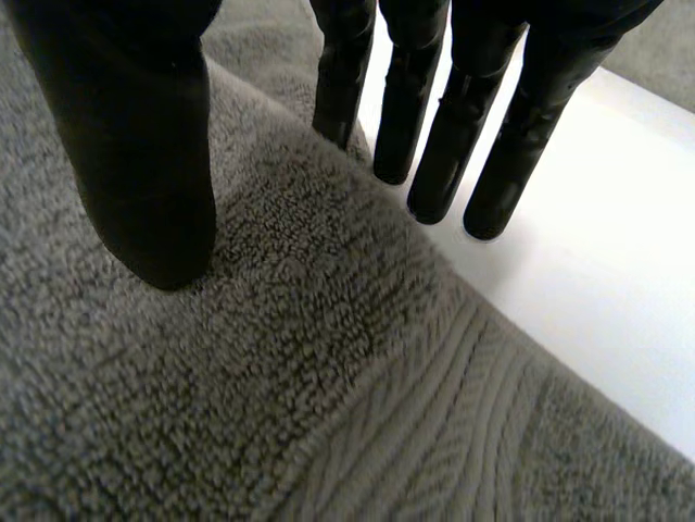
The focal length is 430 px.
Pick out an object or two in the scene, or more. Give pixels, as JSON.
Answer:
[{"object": "towel", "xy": [273, 360]}]

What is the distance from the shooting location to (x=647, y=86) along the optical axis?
1.556 feet

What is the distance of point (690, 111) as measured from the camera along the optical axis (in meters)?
0.46

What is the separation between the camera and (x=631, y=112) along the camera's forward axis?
399mm

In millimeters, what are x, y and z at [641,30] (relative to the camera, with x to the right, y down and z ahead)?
(325, -247, 463)

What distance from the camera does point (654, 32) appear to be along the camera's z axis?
456 mm

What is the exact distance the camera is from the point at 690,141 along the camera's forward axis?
1.258ft

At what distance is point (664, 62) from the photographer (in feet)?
1.51

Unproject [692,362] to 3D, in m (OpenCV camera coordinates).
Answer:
(0.203, 0.061, 0.247)

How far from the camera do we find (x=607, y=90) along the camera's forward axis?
1.382ft

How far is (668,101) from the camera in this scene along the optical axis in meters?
0.47
